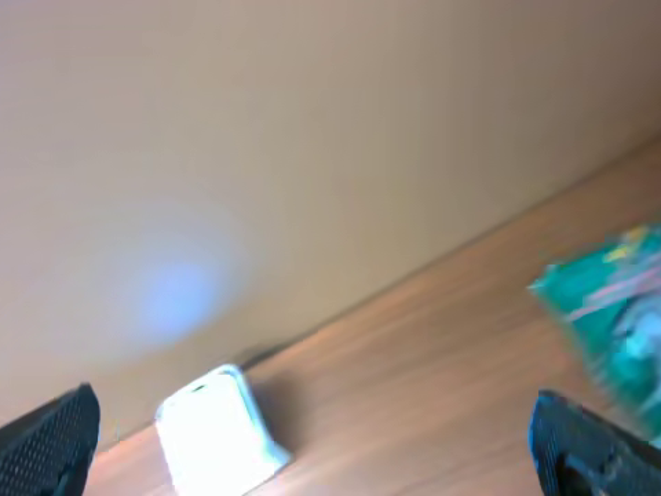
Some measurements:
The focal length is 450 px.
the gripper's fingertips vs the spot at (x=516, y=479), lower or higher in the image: Higher.
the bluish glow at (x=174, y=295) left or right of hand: Left.
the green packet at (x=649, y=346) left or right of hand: Right.
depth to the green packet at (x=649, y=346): 410 millimeters.
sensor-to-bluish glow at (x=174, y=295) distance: 497 millimeters.
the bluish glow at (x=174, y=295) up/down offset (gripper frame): Down 185 millimeters.
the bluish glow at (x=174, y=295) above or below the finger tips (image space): Above.
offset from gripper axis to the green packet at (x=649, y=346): Right 309 millimeters, then down 184 millimeters.
